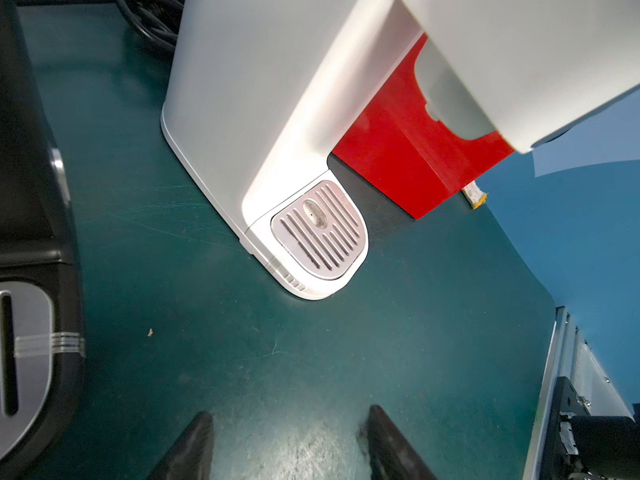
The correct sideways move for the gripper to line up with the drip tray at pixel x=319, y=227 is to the right.
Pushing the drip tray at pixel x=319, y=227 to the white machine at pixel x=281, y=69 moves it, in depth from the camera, closer
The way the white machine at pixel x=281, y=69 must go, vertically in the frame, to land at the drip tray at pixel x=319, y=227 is down.
